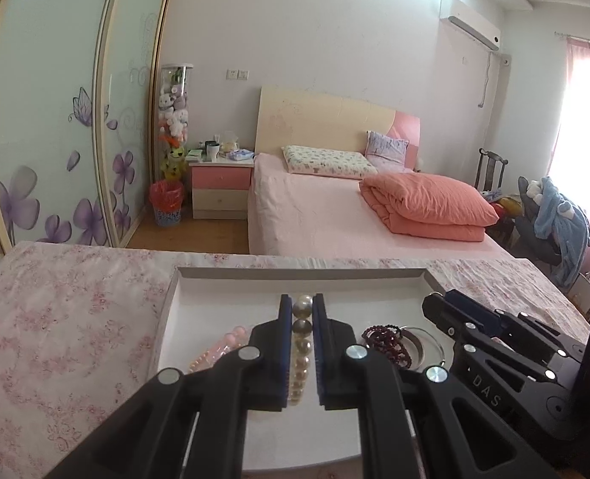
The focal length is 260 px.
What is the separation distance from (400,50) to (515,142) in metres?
1.57

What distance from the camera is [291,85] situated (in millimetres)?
1819

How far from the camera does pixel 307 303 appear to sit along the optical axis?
12.2cm

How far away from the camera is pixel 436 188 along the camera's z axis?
1.16 metres

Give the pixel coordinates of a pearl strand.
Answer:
[301, 357]

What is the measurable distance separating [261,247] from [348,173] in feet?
3.13

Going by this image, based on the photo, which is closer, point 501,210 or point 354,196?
point 354,196

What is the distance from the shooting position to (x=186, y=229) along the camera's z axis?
176.1 cm

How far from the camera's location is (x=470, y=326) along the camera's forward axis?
0.12 metres

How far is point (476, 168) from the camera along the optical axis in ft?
7.83

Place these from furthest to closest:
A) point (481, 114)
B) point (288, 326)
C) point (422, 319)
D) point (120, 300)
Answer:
point (481, 114), point (422, 319), point (120, 300), point (288, 326)

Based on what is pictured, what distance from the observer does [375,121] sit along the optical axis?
200.7cm

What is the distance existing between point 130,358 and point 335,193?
1403 mm

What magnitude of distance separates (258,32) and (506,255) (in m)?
2.31

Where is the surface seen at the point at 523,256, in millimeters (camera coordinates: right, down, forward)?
(1793, 134, 1468)

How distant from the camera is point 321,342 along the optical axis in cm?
8.6

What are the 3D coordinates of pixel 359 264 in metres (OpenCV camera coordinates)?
(0.097, 0.038, 0.380)

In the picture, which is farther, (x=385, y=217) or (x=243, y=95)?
(x=243, y=95)
